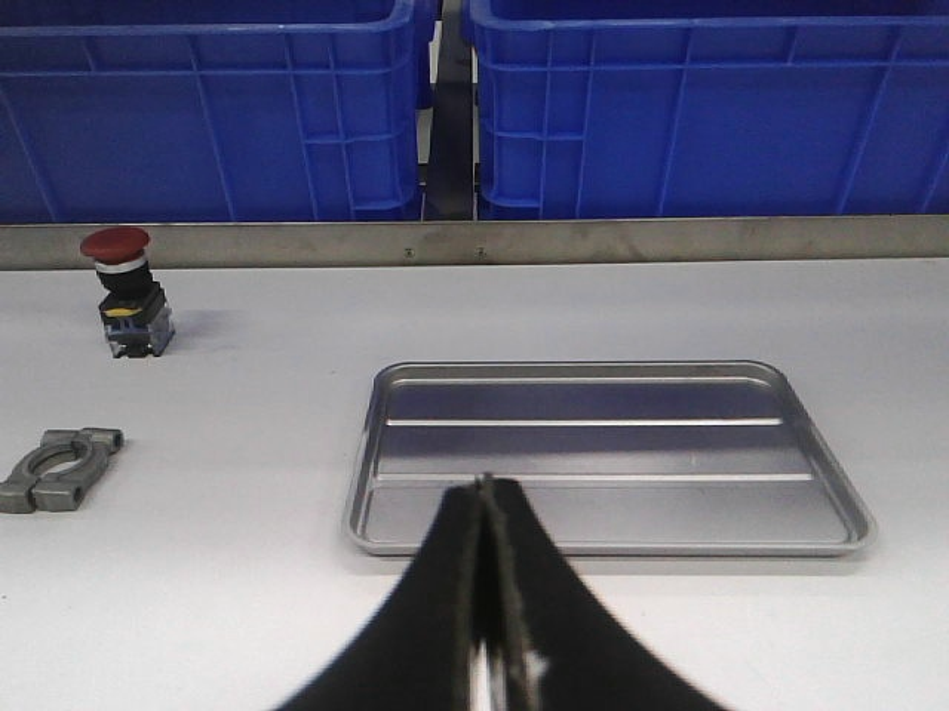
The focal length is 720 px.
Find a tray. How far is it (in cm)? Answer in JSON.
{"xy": [638, 458], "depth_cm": 36.6}
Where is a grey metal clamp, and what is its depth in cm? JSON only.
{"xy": [45, 488], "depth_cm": 34.4}
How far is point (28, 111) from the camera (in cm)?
49.6
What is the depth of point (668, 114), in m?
0.490
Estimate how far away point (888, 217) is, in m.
0.529
